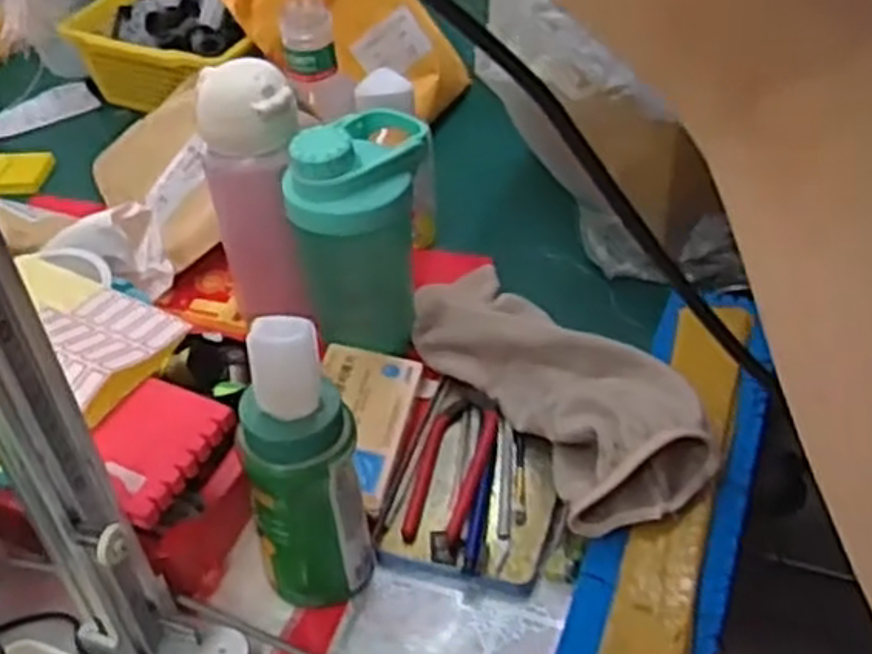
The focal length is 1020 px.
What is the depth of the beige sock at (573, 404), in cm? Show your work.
Endpoints: (472, 272), (681, 511)
Physical span ≈ 21.0 cm
Span in pixels = √((681 − 472)² + (511 − 272)²) = 317 px
Distance from the camera = focal length × physical span ÷ span in pixels = 1020 × 21.0 ÷ 317 = 67.6 cm
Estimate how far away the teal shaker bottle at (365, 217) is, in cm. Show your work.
Endpoints: (368, 110), (348, 347)
Physical span ≈ 16.6 cm
Span in pixels = √((368 − 348)² + (347 − 110)²) = 238 px
Distance from the camera = focal length × physical span ÷ span in pixels = 1020 × 16.6 ÷ 238 = 71.1 cm
